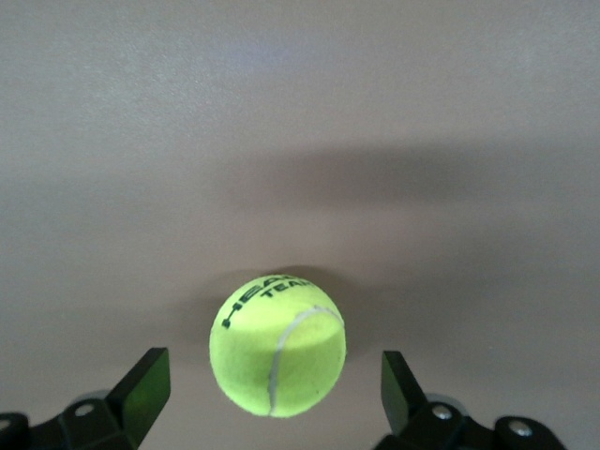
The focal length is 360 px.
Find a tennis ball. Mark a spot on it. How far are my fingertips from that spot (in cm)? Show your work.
Where the fingertips would meet: pixel (278, 358), depth ≈ 16.4 cm
Tennis ball: pixel (277, 337), depth ≈ 15.6 cm
Ahead = object depth - fingertip depth = 15.6 - 16.4 = -0.8 cm
Right of the fingertips ≈ 0.0 cm
Down from the fingertips ≈ -1.2 cm
Total distance = √(ahead² + right² + down²) = √((-0.8)² + 0.0² + (-1.2)²) = 1.4 cm
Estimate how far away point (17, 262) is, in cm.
20.3
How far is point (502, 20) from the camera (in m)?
0.173
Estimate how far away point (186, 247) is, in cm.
20.1
